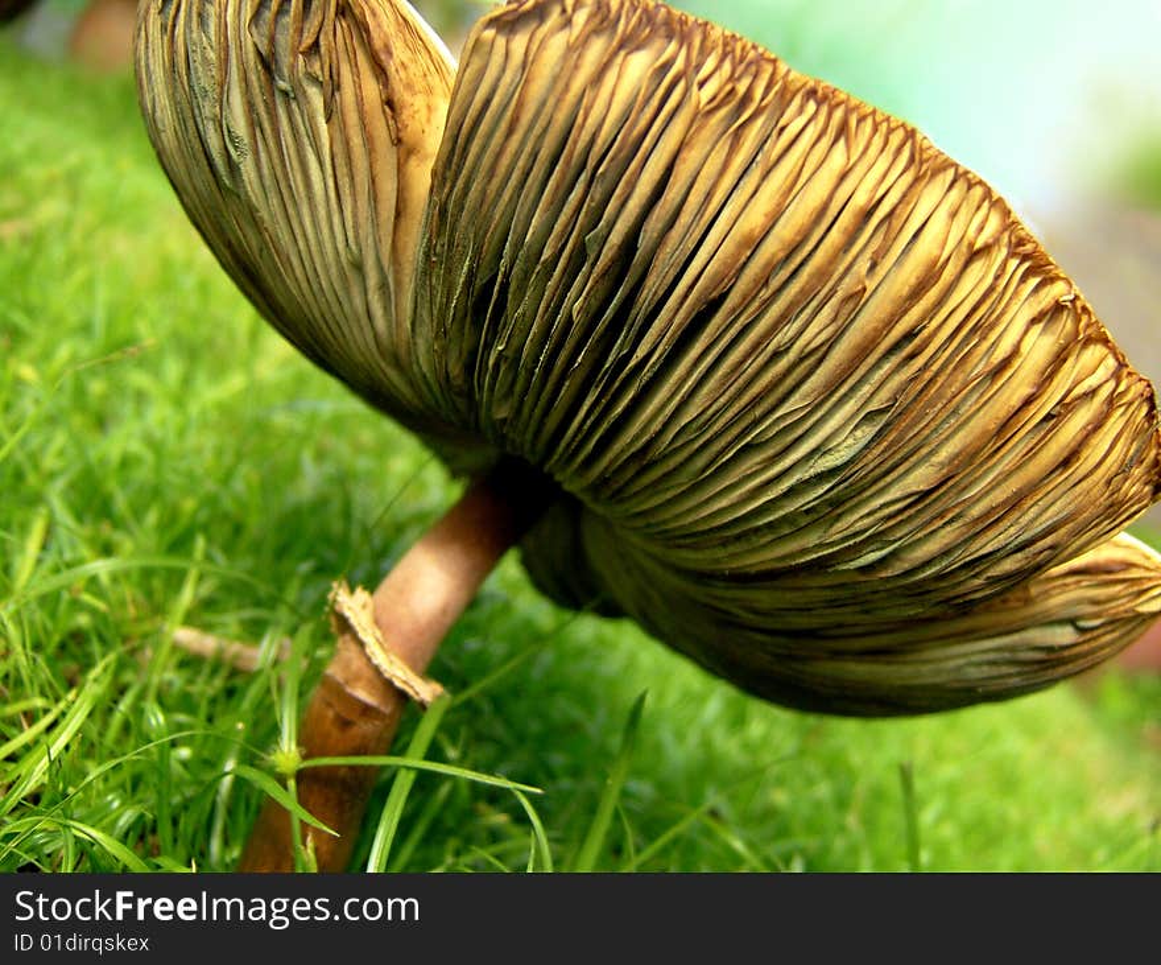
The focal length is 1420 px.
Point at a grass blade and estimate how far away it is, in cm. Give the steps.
Position in the image: (610, 794)
Endpoints: (583, 870), (644, 693)
Apparent size = sqrt((644 - 583)^2 + (870 - 693)^2) = 187 px
Physical size ≈ 2.6 cm
Distance from the camera = focal length * physical size / apparent size = 1420 * 2.6 / 187 = 19.7 cm
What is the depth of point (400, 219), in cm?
15.9
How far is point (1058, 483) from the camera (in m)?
0.154
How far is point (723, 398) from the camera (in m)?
0.154
